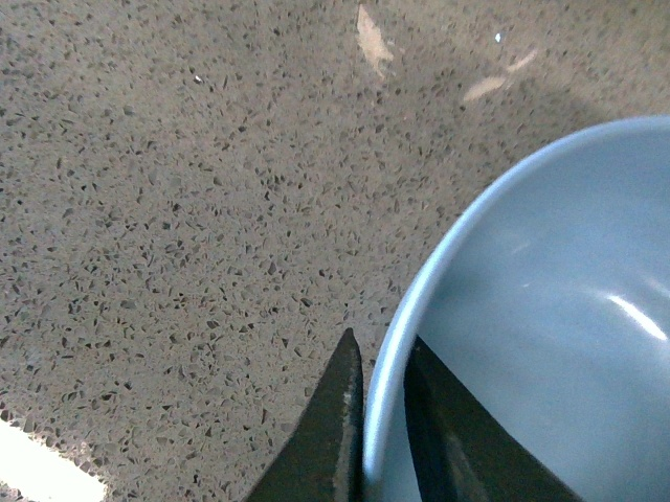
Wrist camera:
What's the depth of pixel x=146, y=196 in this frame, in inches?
Roughly 5.1 inches.

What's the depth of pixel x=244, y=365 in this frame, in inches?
Roughly 4.8 inches.

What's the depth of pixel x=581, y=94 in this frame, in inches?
Roughly 6.0 inches.

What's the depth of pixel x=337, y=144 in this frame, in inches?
Roughly 5.4 inches.

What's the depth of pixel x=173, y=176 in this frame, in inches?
Roughly 5.1 inches.

